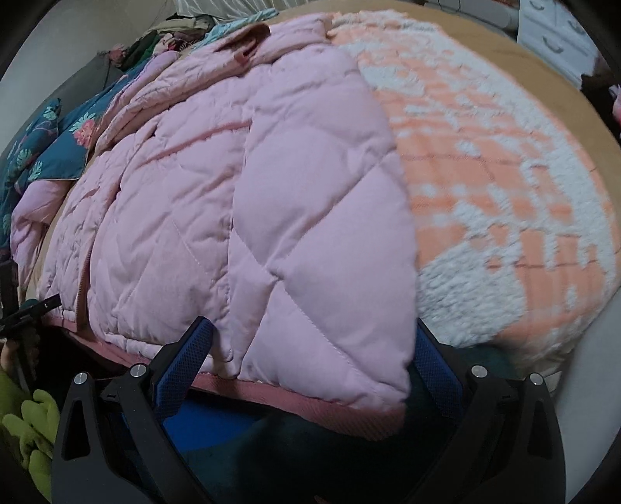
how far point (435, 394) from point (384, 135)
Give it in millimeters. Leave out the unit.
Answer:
128
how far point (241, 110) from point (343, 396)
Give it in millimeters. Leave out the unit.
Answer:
207
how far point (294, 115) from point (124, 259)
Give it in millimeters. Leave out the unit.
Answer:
144
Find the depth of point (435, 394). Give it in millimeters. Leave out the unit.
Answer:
70
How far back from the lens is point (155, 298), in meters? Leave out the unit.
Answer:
0.108
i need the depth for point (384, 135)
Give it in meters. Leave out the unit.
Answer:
0.115
